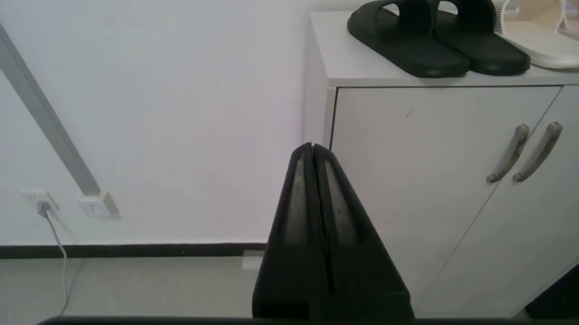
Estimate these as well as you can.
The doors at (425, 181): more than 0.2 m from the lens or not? Yes
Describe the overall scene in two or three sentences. A black gripper points into a room with a pale wall, a dark baseboard and a light floor. On the right stands a white cabinet with footwear on top, and on the left a plug with a cable is connected to a wall socket.
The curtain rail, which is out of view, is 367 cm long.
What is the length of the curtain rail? 367 cm
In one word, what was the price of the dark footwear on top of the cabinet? Unknown
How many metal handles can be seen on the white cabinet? Two handles
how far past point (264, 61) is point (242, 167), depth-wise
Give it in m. 0.185
